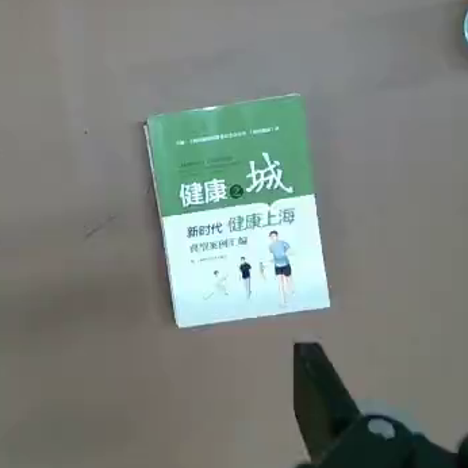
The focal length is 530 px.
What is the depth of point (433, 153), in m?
0.631
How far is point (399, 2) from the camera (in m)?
0.626
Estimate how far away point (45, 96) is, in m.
0.618
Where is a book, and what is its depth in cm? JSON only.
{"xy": [231, 167], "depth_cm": 58.3}
